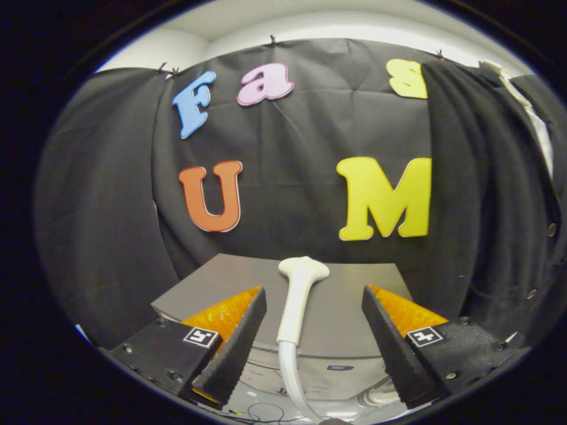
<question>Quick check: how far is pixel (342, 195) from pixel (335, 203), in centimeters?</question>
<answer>It comes to 4 cm.</answer>
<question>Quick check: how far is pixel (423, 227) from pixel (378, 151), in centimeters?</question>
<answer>It comes to 34 cm.</answer>
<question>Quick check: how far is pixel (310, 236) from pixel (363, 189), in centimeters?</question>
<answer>It comes to 26 cm.</answer>
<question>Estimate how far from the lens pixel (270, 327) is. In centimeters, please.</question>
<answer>Close to 25 cm.</answer>
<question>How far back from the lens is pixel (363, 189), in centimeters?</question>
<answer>Estimated at 56 cm.</answer>
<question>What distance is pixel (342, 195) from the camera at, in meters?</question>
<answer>Roughly 0.59 m from the viewpoint.</answer>
